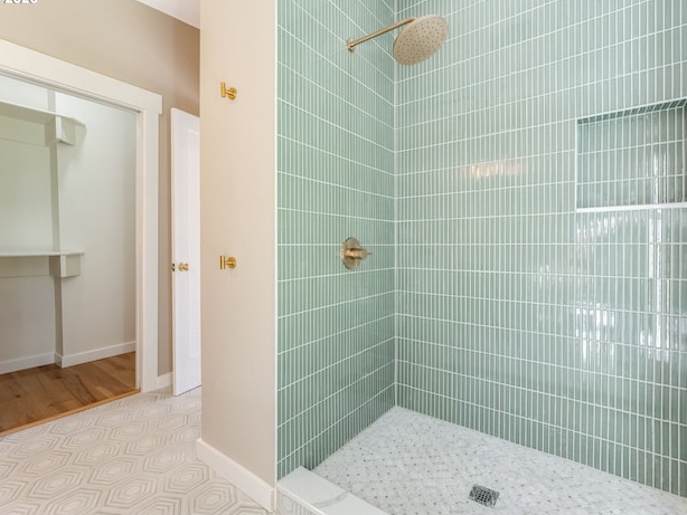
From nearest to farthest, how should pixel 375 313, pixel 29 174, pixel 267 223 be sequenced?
pixel 267 223
pixel 375 313
pixel 29 174

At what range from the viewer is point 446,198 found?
1843 millimetres

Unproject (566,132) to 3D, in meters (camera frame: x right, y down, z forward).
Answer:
(0.96, -0.54, 1.52)

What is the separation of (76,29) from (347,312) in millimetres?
2245

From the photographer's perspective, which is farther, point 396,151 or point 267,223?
point 396,151

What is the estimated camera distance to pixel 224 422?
5.11ft

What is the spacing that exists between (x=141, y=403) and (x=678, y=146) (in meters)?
3.01

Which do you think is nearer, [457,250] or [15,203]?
[457,250]

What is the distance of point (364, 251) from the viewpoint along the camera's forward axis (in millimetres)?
1638

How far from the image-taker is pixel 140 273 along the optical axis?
7.77 feet

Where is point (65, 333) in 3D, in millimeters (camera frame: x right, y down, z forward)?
(-2332, 638, 2974)

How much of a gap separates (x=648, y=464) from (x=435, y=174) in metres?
1.53

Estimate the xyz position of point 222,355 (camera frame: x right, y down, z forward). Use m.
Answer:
(-0.53, 0.43, 1.55)

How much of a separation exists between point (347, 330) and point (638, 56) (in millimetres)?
1630

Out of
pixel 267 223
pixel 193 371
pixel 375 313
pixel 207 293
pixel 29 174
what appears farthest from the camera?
pixel 29 174

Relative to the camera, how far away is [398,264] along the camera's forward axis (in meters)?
2.05

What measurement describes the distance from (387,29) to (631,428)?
1910 millimetres

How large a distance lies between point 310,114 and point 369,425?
156cm

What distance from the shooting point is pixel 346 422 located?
1.70 meters

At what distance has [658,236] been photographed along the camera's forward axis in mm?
1354

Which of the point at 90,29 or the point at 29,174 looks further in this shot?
the point at 29,174

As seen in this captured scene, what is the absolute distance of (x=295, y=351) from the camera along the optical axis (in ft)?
4.62

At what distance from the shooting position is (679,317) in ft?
4.37
